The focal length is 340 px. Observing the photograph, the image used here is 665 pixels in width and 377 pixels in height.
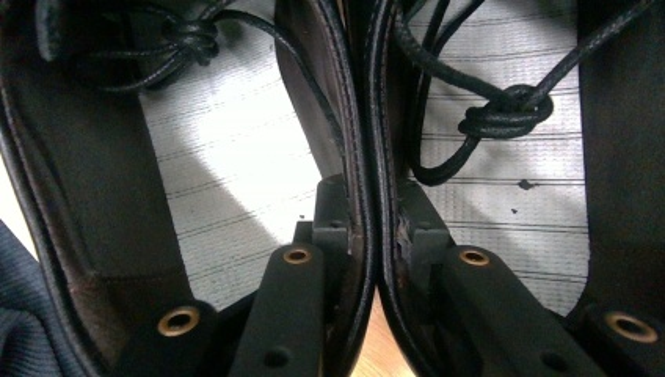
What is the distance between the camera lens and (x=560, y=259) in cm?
14.4

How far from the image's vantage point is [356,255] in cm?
7.7

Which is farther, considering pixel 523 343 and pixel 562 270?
pixel 562 270

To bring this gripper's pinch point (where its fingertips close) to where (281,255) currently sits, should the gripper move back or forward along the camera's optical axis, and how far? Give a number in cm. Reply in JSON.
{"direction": "back", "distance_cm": 4.1}

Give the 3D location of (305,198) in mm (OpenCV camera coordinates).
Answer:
(-11, 5, 145)

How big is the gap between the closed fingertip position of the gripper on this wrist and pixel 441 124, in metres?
0.054

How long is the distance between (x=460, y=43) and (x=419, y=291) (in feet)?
0.381

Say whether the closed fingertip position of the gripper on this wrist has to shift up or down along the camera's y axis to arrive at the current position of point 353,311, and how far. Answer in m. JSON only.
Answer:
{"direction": "down", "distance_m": 0.020}

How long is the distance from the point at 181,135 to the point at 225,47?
45 millimetres

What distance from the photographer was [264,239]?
0.491ft

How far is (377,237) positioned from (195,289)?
10.9 cm

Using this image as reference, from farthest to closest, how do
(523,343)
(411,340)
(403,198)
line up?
(403,198) > (411,340) > (523,343)

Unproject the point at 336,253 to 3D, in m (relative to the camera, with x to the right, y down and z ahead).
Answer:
(0.001, 0.015, 0.078)

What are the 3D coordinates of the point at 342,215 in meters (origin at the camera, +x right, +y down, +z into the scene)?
(0.003, 0.007, 0.082)

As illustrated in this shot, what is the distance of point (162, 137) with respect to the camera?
0.160m

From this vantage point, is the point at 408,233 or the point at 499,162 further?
the point at 499,162

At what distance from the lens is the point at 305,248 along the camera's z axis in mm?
74

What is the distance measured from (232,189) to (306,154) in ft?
0.123

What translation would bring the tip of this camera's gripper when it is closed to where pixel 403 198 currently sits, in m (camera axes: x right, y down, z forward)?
(0.010, -0.004, -0.023)

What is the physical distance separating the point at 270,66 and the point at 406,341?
124mm

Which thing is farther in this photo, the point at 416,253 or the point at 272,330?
the point at 416,253

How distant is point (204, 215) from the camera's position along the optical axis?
0.154m

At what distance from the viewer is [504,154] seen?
5.95 inches

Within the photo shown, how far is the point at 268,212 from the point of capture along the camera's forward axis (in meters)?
0.149

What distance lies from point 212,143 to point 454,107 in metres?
0.107

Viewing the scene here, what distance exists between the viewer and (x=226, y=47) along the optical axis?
0.154m

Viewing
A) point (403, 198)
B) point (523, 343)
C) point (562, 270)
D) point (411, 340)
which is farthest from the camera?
point (562, 270)
